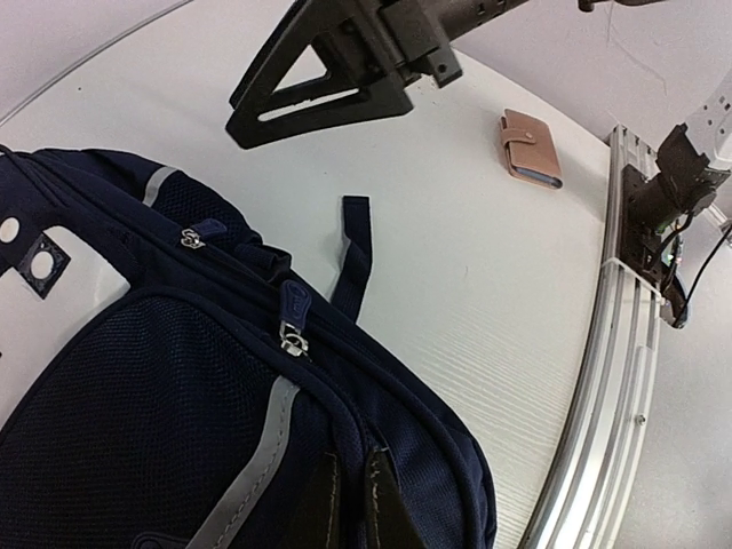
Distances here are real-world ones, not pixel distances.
Pixel (524, 484) and pixel (117, 16) sit about 30.6 inches from each other.
Measured from the camera, pixel (668, 421) is 12.0 inches away.
The camera is separated from pixel (145, 404) by 4.8 inches.
Going straight from pixel (669, 167) to pixel (145, 404) covers 20.5 inches.
